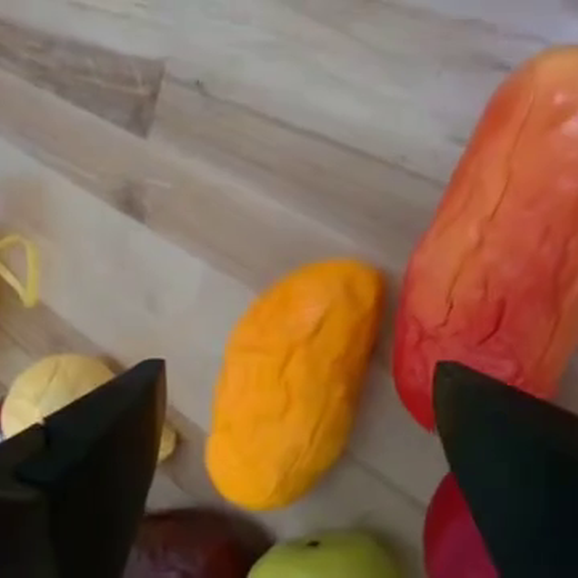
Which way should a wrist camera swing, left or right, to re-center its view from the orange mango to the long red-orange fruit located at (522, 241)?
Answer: right
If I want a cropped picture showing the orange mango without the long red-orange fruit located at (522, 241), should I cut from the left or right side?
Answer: right
